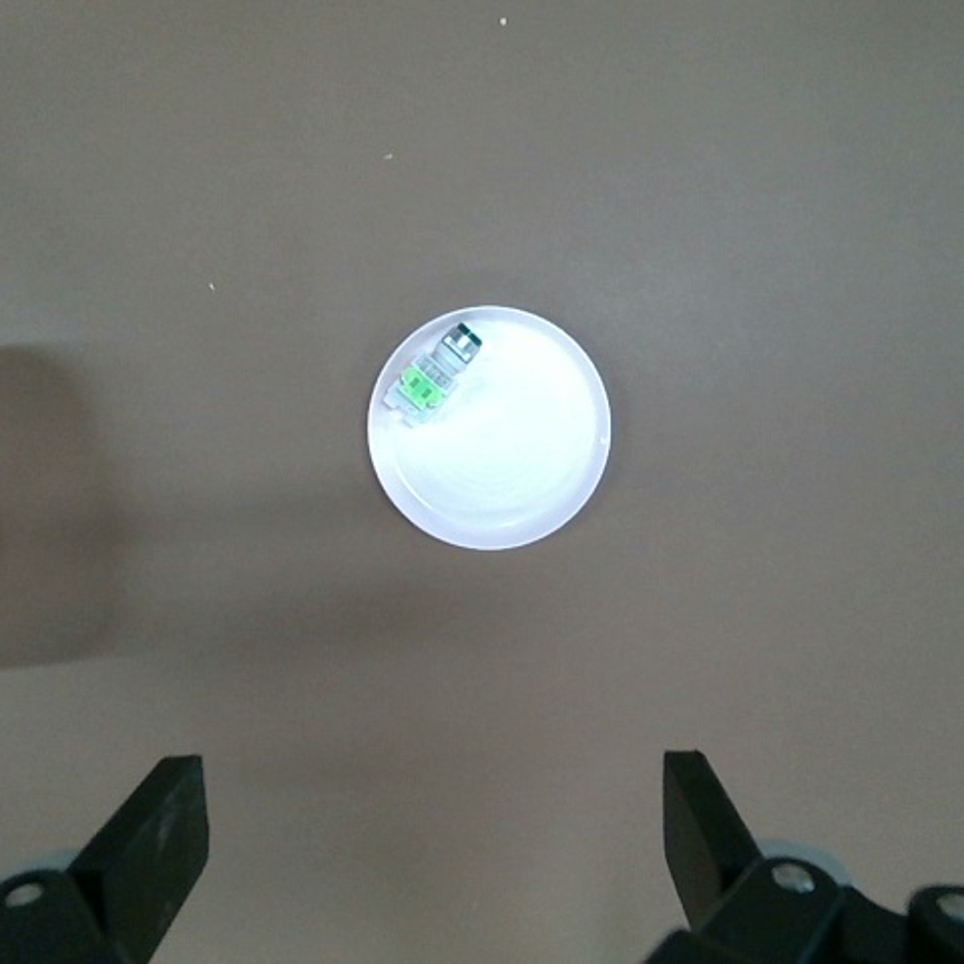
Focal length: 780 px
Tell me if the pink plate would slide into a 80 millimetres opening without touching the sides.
No.

